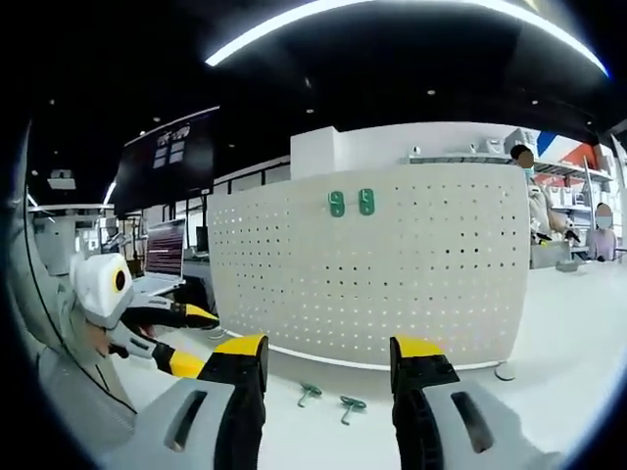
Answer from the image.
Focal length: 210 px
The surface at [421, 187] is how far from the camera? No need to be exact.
about 12 inches

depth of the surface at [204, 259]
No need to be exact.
about 95 inches

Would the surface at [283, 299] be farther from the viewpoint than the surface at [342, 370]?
yes

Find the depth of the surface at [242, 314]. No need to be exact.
about 18 inches

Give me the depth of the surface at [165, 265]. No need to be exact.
about 26 inches

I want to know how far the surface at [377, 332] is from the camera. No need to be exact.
about 13 inches

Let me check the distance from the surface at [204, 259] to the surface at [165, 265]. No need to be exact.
about 78 inches

